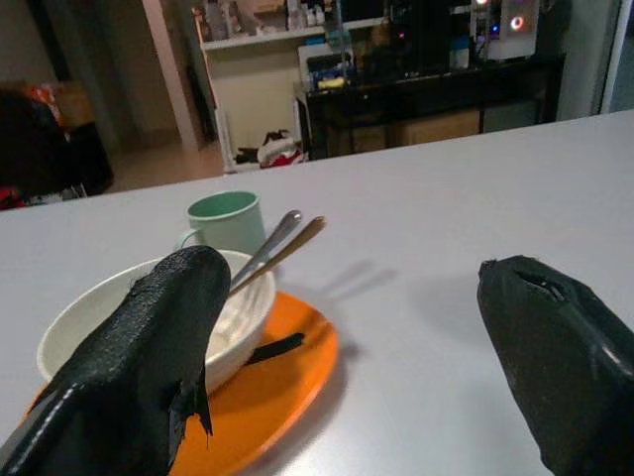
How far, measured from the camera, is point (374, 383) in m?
0.288

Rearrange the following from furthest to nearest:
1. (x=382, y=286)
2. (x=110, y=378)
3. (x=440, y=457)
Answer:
(x=382, y=286) → (x=440, y=457) → (x=110, y=378)

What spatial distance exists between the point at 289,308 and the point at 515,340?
288 mm

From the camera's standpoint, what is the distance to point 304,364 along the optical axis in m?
0.299

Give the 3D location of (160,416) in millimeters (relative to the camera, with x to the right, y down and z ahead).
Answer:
(-26, 28, 66)

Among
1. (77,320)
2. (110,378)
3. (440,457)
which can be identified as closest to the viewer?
(110,378)

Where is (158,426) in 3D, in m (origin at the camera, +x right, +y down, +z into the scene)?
(-0.026, 0.030, 0.065)

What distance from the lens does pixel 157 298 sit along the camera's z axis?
7.0 centimetres

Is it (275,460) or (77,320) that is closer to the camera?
(275,460)

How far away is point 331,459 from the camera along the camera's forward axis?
24.1 centimetres

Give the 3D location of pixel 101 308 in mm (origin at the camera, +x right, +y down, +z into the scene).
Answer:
(-170, 54, 316)

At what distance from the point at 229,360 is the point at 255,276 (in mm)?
77

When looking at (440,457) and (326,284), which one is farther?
(326,284)

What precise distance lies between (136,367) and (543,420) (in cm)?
7.2

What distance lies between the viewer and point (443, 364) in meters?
0.294

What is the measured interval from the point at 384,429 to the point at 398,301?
131mm

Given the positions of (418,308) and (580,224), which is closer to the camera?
(418,308)

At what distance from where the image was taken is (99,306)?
31.5 centimetres

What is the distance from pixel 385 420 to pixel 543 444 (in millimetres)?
200

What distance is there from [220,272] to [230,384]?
0.751 feet

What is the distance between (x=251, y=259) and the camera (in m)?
0.326

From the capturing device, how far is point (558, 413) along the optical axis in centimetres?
7.1

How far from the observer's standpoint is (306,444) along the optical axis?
0.252m
